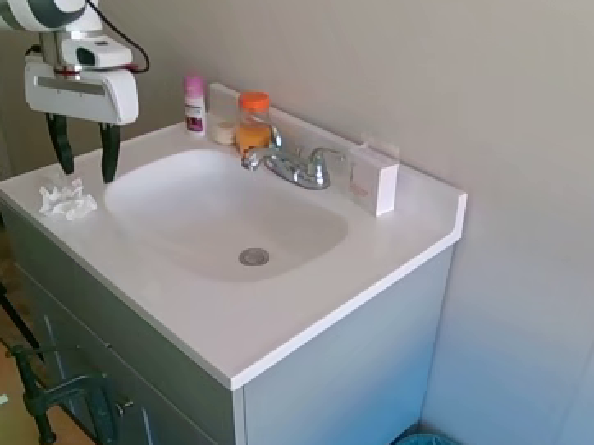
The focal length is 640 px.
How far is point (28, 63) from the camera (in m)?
0.969
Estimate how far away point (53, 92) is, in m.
0.966
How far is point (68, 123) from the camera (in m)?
1.010
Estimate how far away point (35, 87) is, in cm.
98.0
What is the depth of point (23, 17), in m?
0.803
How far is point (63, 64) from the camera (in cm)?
90.7
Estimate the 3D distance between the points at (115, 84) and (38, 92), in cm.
16.3
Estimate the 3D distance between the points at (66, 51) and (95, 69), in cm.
4.6
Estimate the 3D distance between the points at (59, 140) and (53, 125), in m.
0.024
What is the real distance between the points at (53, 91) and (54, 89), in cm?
0.5
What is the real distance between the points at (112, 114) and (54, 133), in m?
0.142
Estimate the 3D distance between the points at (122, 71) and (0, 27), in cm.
15.9
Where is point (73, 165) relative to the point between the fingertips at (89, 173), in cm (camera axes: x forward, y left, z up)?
1.9, 3.3, 1.6
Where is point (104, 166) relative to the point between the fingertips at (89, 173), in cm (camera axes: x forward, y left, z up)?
-3.7, -3.6, 0.5
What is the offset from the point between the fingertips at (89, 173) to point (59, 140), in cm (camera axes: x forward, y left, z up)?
-1.2, 4.2, 5.0
